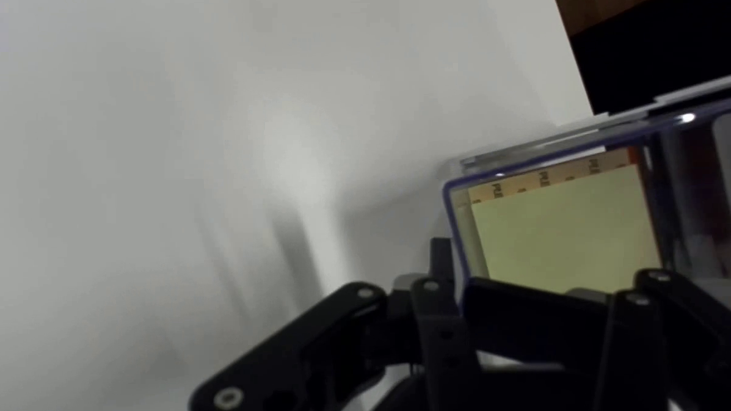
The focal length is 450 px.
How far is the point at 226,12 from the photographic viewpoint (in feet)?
0.60

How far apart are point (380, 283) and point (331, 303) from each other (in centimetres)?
9.7

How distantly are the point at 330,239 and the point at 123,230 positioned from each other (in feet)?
0.27

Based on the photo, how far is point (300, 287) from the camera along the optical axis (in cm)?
18.9

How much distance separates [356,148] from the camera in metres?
0.21

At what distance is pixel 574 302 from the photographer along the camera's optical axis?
0.12m

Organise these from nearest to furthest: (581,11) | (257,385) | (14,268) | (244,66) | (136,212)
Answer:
(257,385), (14,268), (136,212), (244,66), (581,11)

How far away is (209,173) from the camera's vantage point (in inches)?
6.75

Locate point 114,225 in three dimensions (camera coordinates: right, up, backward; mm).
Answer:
(-85, -7, -151)

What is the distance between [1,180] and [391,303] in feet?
0.40

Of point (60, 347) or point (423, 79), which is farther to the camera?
point (423, 79)

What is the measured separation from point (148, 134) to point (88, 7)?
46 millimetres

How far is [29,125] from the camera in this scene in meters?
0.14

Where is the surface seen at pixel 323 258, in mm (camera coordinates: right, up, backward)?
(-19, -23, -197)

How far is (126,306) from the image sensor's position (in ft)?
0.49

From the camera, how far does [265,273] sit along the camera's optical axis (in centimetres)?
18.1

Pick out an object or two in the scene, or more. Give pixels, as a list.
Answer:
- clear plastic bin [544,162]

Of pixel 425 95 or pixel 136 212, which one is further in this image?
pixel 425 95
